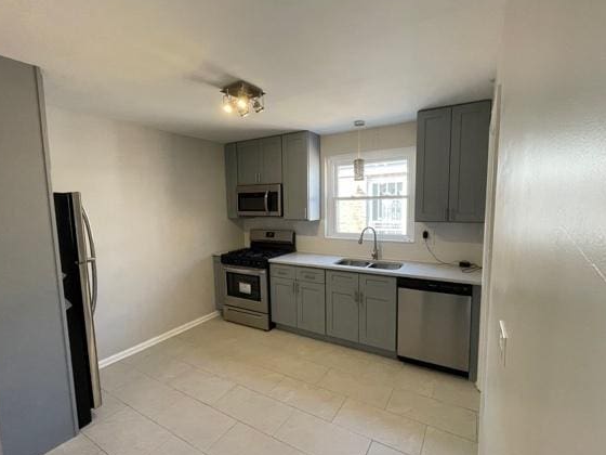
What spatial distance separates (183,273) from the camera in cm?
366

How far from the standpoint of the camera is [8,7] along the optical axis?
1345mm

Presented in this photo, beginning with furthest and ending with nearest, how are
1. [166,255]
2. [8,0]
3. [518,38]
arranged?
[166,255] > [8,0] > [518,38]

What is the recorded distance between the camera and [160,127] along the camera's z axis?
3.29 meters

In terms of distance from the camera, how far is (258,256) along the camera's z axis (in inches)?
145

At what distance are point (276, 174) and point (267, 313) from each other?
1734 millimetres

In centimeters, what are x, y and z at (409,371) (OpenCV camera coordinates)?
(99, 132, 257)

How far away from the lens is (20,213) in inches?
69.0

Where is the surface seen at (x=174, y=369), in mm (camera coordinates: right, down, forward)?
(-1205, 1348, 2735)

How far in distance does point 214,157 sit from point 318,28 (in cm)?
287

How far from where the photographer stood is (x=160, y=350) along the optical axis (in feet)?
10.2

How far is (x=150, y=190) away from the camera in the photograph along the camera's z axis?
3.32 meters

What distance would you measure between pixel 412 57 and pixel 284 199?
2245mm

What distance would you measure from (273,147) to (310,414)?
291 centimetres

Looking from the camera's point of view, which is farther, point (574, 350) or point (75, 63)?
point (75, 63)

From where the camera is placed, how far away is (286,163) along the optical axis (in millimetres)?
3604

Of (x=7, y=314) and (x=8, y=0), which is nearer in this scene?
(x=8, y=0)

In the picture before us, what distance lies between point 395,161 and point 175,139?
263cm

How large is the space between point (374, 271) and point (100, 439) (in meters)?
2.45

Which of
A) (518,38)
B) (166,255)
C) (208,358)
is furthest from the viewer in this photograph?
(166,255)

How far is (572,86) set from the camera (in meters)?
0.42

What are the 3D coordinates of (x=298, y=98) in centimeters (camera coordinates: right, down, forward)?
(-3, -107, 241)

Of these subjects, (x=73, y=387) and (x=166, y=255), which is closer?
(x=73, y=387)
